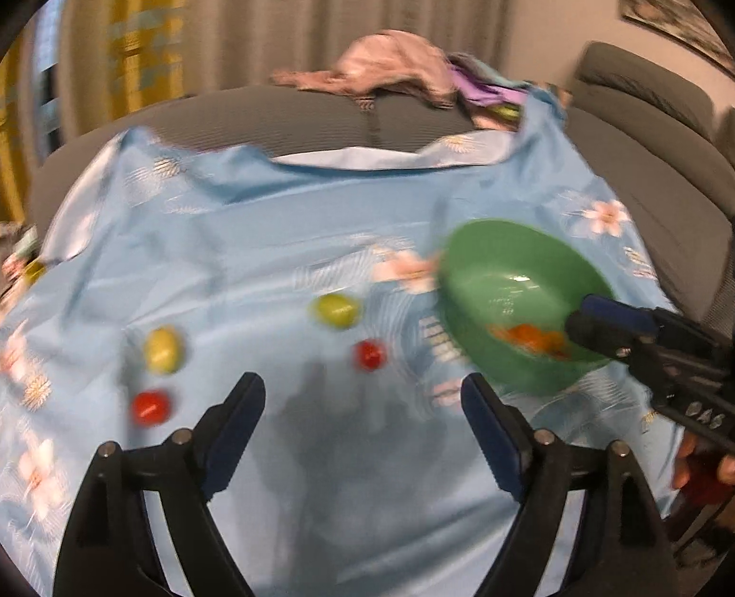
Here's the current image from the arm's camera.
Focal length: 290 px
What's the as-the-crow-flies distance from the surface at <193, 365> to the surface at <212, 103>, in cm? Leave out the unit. 48.2
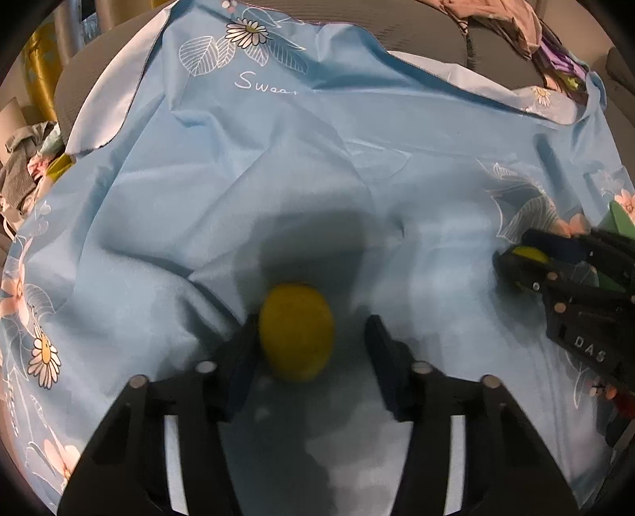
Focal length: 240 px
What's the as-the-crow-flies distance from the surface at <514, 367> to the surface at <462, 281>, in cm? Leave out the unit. 7.4
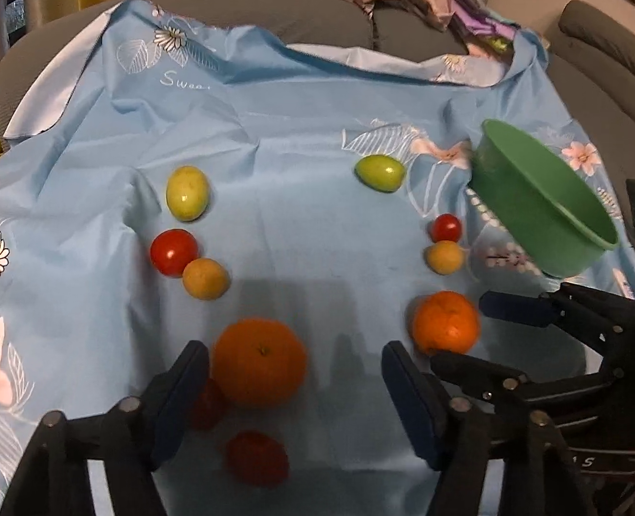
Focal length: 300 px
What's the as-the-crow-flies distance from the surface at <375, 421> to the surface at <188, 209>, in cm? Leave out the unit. 18.5
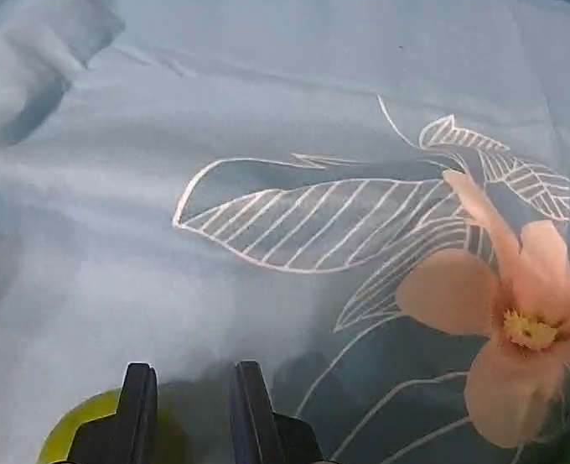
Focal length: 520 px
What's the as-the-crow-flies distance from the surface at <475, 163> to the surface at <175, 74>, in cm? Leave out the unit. 14.8
